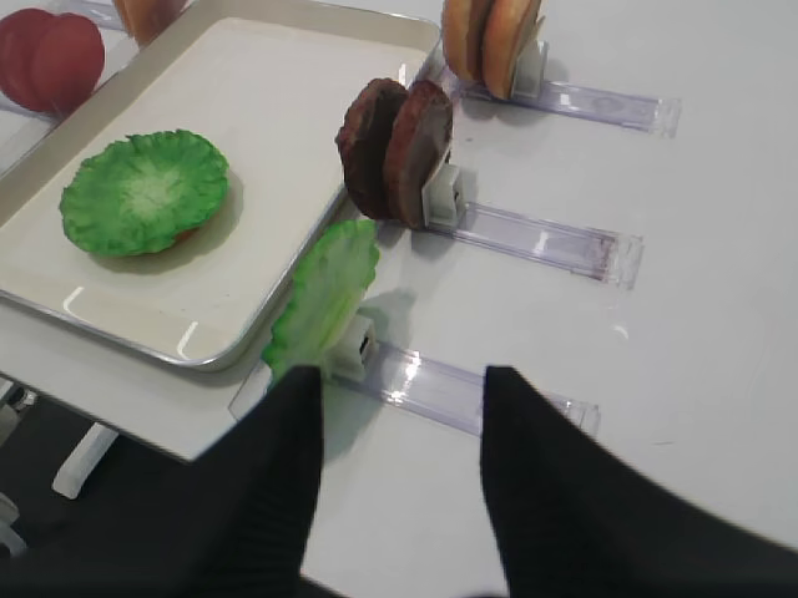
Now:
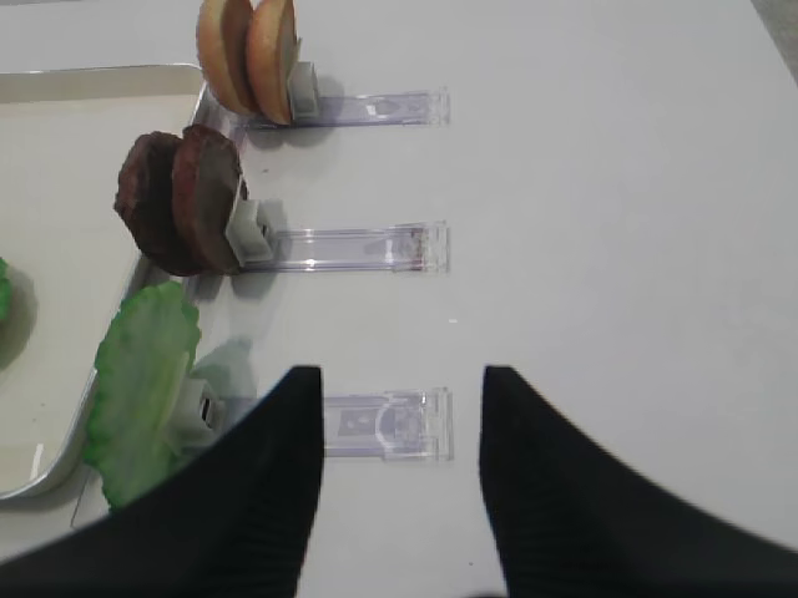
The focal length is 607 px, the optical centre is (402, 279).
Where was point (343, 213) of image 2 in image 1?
[535, 200]
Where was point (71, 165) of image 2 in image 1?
[300, 91]
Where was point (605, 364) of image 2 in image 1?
[778, 438]
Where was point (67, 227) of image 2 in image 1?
[284, 146]
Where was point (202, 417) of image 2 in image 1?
[359, 352]
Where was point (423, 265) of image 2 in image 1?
[604, 276]
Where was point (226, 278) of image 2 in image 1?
[407, 231]
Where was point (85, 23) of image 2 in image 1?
out of view
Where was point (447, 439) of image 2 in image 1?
hidden
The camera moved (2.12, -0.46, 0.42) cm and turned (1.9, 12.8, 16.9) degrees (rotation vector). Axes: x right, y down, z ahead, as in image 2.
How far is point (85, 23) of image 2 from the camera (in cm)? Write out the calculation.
In image 1: out of view, so can't triangulate
Depth by eye: about 61.7 cm
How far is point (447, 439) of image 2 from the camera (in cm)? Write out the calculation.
In image 1: hidden, so can't triangulate
Depth by eye: about 32.8 cm
